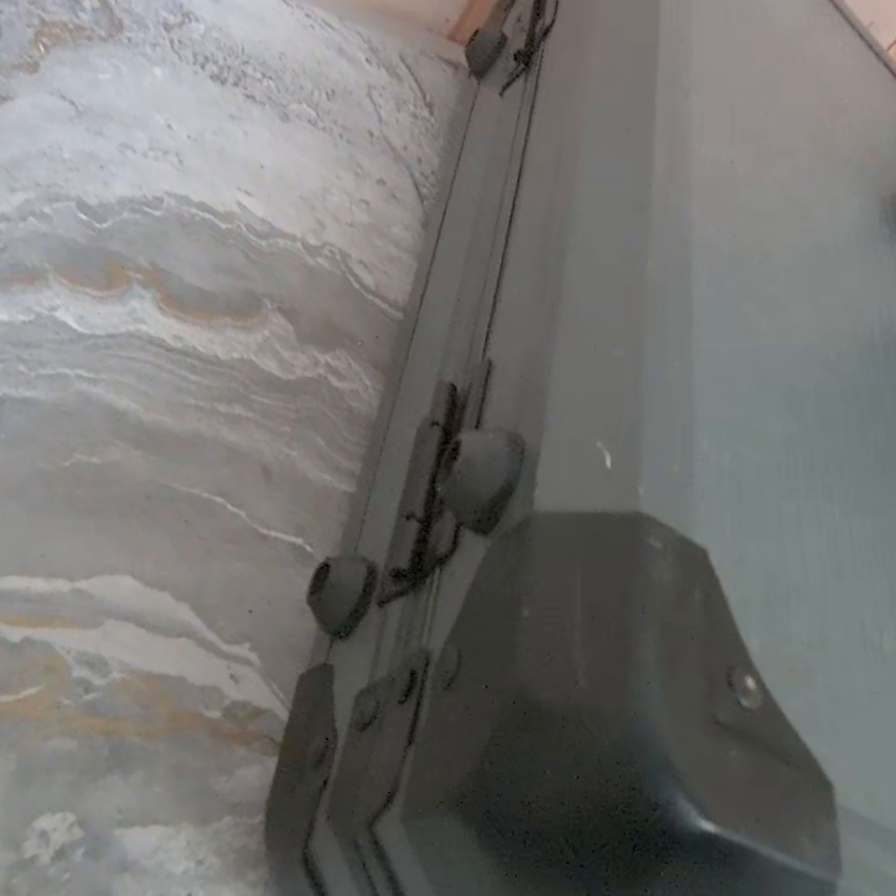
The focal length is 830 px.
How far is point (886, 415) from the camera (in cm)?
18.0
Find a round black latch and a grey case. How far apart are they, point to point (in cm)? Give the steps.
Round black latch: at (487, 452), depth ≈ 12.8 cm
Grey case: at (735, 700), depth ≈ 10.9 cm
Difference in the image plane ≈ 4.6 cm
Depth difference = 12.8 − 10.9 = 1.9 cm
Total distance = √(difference in the image plane² + depth difference²) = √(4.6² + 1.9²) = 5.0 cm
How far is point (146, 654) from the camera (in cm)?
16.7
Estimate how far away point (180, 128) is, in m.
0.226
